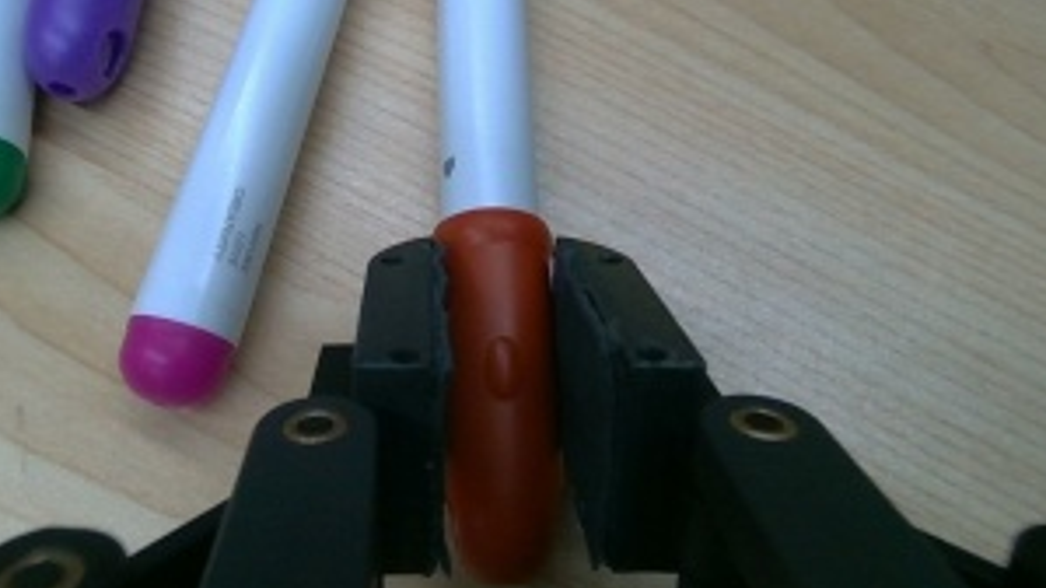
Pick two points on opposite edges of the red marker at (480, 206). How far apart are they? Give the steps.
Actual span ≈ 1.2 cm
Edge pixels: (441, 208), (532, 204)
Span in the image = √((532 - 441)² + (208 - 204)²) = 91 px
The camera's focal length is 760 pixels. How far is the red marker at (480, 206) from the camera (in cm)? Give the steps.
Depth = focal length · actual span / span in the image = 760 · 1.2 / 91 = 10.0 cm
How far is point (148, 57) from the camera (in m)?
0.13
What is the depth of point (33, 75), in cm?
11.9
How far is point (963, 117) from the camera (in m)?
0.13
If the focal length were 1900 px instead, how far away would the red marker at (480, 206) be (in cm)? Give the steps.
Depth = focal length · actual span / span in the image = 1900 · 1.2 / 91 = 25.1 cm
